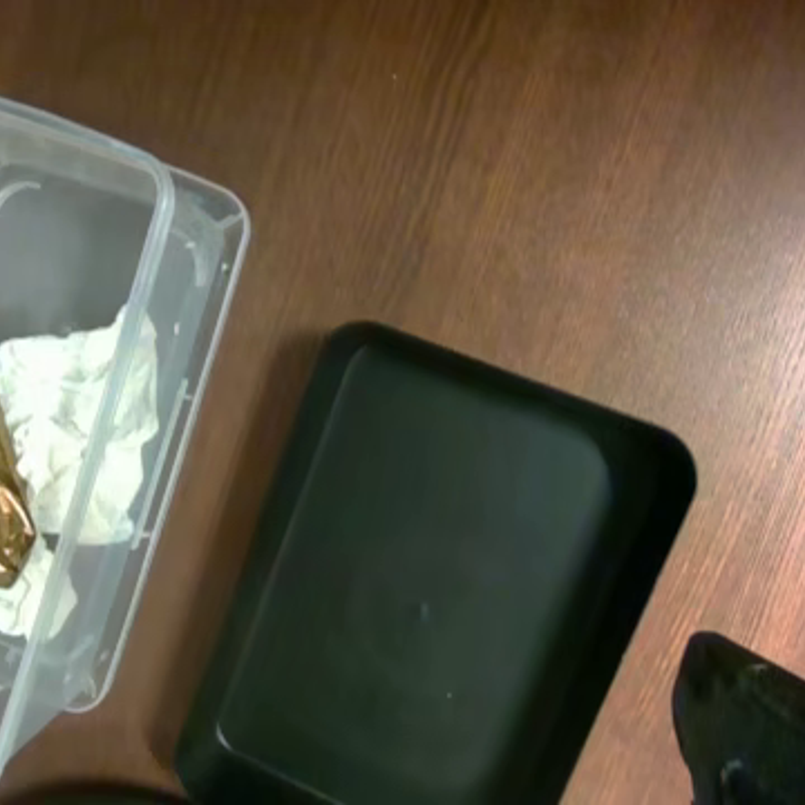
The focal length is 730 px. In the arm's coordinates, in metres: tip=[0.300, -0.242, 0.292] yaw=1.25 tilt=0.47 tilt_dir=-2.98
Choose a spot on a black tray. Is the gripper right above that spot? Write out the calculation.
Black tray: pixel (477, 504)
Where the gripper would land: (458, 459)
Gap right in the picture ~ 0.010 m
Gap up in the picture ~ -0.023 m
Picture right, in the arm's axes = (cos(yaw), sin(yaw)) = (cos(1.25), sin(1.25)) = (0.315, 0.949)
Picture up, in the arm's axes = (-sin(yaw), cos(yaw)) = (-0.949, 0.315)
Move = gap right * picture right + gap up * picture up = 0.010 * (0.315, 0.949) + (-0.023) * (-0.949, 0.315) = (0.025, 0.002) m
Goal = tip + move = (0.300, -0.242) + (0.025, 0.002) = (0.325, -0.240) m
Length of the move = sqrt(0.025**2 + 0.002**2) = 0.025 m
Lined up (within 0.02 m)? 0.025 >= 0.02, so no
